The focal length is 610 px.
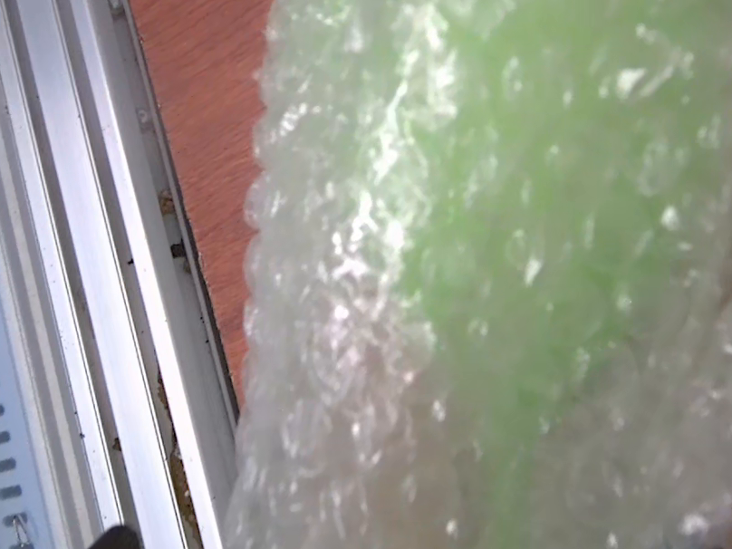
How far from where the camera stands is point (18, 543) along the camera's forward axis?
28.9 cm

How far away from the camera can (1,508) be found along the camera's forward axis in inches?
11.47

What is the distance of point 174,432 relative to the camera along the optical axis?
0.243 metres

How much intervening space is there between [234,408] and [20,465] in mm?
122

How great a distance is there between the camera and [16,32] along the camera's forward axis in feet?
0.834

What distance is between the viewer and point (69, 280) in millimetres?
258

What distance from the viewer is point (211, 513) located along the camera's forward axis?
23.3cm

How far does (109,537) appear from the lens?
95 millimetres

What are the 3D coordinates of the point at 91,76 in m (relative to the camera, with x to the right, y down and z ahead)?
(-0.105, -0.072, 0.235)

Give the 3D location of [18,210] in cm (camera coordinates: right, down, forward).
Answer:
(-14.2, -2.6, 26.0)

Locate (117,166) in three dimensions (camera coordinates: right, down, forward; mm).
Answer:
(-93, -39, 234)

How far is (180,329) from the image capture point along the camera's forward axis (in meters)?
0.230

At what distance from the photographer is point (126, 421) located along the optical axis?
9.85 inches

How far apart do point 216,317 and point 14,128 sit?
12.3cm

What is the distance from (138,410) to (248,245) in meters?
0.086
